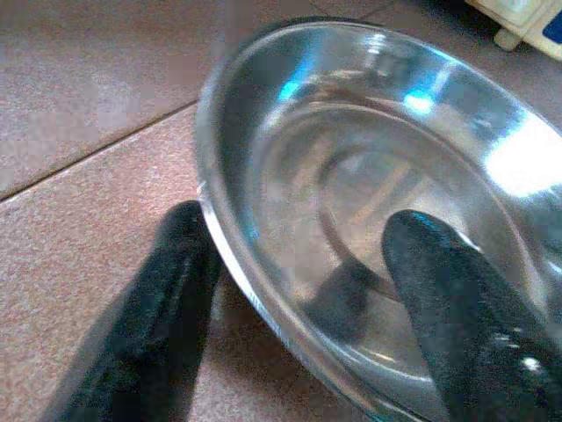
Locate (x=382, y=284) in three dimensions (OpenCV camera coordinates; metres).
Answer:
(0.033, 0.025, 0.120)

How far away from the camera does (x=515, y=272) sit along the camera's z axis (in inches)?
6.01

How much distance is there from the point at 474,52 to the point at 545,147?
142mm

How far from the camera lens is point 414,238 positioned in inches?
3.56

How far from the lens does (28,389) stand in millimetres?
81

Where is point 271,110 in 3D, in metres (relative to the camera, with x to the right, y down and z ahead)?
(-0.005, -0.039, 0.140)

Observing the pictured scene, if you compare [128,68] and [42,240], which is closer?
[42,240]

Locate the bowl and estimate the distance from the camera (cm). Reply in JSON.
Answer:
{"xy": [378, 177], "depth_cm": 15.8}

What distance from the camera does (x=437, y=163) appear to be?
0.175 meters

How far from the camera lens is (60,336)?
0.089 m

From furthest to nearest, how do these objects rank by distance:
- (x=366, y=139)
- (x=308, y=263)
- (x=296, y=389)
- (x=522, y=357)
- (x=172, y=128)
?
(x=366, y=139) > (x=172, y=128) > (x=308, y=263) > (x=296, y=389) > (x=522, y=357)

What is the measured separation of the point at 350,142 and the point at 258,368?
4.11 inches

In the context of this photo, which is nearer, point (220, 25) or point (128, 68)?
point (128, 68)

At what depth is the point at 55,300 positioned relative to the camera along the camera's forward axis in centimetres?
9.3

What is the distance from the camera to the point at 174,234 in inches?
3.19

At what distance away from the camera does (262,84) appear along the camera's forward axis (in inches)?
5.14

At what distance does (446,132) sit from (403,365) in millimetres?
121
